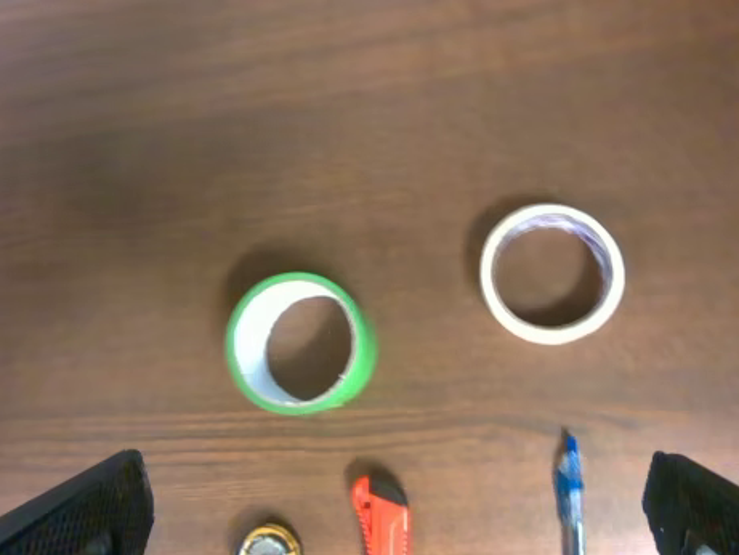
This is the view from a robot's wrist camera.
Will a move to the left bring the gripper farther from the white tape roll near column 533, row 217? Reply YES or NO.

YES.

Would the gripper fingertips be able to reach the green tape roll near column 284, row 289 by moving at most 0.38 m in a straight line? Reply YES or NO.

YES.

